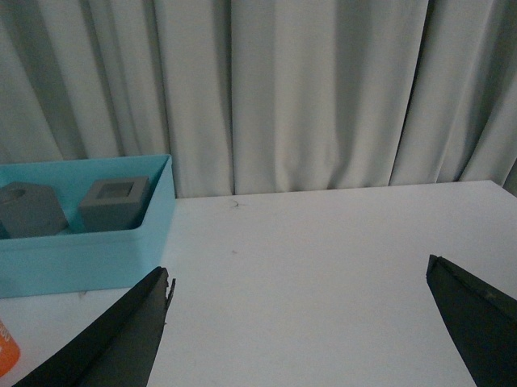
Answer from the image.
[request] Relative to where the hand is now, is the square-recess cube at (114, 205) left or right?
[A] right
[B] left
[reply] B
